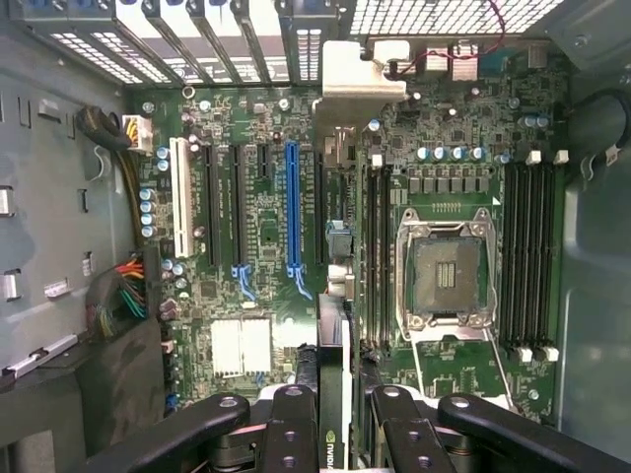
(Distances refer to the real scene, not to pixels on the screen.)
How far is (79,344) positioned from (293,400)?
0.17 meters

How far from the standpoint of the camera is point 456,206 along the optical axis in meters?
0.29

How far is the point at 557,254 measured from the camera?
297mm

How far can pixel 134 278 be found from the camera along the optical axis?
0.877 feet

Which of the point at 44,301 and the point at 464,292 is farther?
the point at 464,292

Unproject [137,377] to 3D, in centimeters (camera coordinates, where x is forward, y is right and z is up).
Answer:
(24.0, -11.0, -8.5)

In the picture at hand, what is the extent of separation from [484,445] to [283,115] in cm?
24.9

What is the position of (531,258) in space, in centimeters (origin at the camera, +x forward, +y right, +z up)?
(29.3, 16.5, -1.3)

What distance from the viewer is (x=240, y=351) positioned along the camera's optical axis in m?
0.30

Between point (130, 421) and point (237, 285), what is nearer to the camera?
point (130, 421)

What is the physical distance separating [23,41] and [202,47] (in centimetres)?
8.4

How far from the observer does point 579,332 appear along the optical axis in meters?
0.28

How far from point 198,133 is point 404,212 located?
164mm

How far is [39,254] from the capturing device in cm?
19.5

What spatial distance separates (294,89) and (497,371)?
10.61 inches

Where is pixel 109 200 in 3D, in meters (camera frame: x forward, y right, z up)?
(0.263, -0.139, 0.028)

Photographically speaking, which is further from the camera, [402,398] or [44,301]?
[44,301]

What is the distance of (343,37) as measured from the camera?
9.68 inches

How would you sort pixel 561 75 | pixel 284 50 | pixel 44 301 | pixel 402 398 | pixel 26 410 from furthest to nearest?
pixel 561 75
pixel 284 50
pixel 44 301
pixel 26 410
pixel 402 398

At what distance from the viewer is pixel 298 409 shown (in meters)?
0.10

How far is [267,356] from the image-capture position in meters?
0.30

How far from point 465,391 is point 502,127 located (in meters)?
0.21

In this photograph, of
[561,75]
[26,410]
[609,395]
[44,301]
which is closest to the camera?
[26,410]
